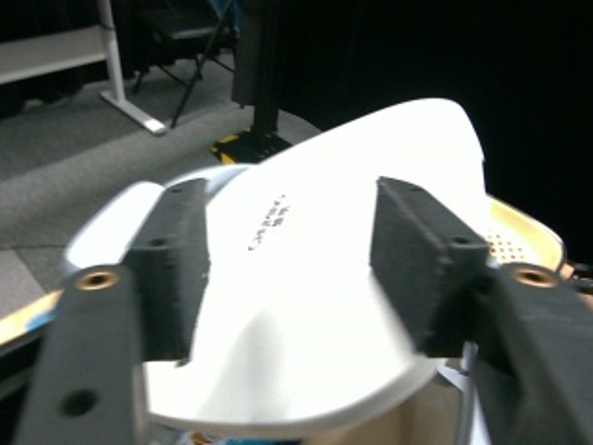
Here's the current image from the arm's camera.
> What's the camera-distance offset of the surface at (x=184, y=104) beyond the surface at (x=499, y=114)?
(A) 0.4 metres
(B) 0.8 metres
(B) 0.8 metres
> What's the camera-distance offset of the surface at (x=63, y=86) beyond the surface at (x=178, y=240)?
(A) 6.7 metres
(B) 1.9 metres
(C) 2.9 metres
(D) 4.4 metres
(B) 1.9 metres
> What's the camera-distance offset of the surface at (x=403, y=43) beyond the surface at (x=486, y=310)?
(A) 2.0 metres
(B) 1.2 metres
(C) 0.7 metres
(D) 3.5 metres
(B) 1.2 metres
